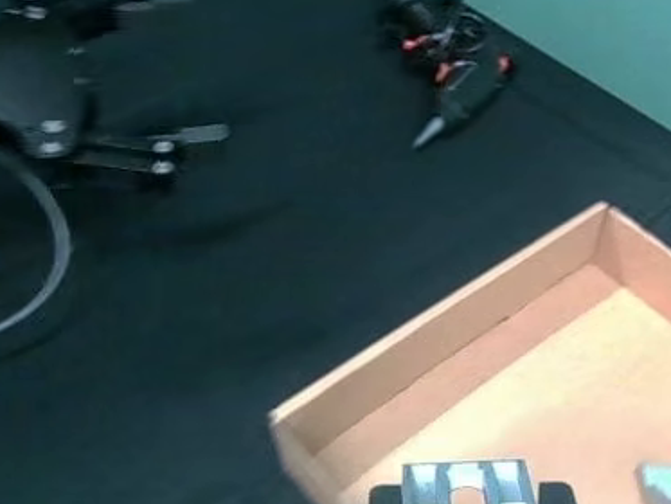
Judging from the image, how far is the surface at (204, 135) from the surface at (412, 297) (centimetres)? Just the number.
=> 13.2
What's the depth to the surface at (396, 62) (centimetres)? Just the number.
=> 51.1
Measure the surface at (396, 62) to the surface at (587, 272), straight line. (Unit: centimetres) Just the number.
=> 22.5
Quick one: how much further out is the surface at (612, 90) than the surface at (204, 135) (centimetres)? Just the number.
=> 51.1
